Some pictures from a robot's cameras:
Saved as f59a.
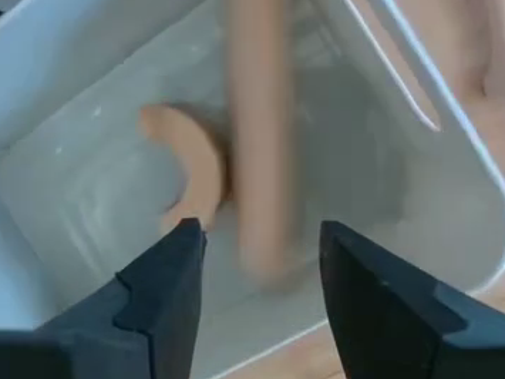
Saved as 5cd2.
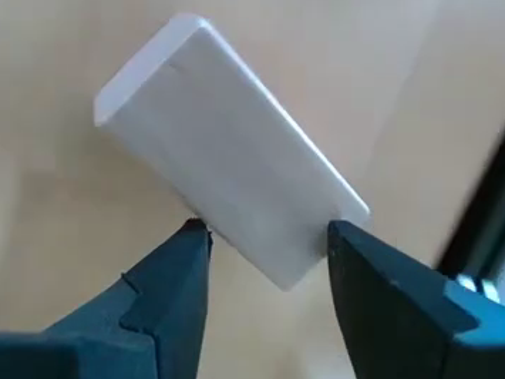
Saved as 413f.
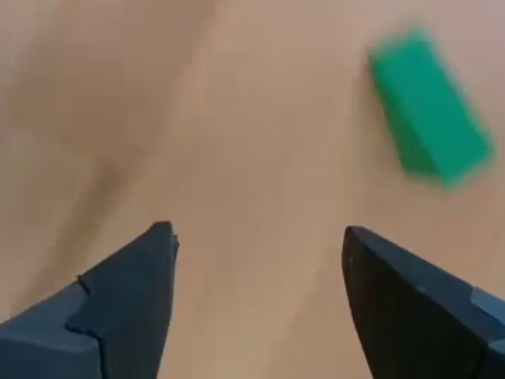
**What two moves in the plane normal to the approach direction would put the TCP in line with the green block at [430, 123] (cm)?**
7.8 centimeters to the right and 0.7 centimeters up

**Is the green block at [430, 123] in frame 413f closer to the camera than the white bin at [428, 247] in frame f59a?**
No

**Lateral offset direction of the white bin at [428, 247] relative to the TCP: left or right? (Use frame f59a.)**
Right

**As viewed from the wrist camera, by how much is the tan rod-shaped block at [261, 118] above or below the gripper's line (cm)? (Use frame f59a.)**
1.1 centimeters up

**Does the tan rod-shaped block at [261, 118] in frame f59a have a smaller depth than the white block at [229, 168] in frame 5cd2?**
No

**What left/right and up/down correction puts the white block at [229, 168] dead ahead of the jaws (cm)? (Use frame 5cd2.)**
0.8 centimeters to the left and 2.4 centimeters up

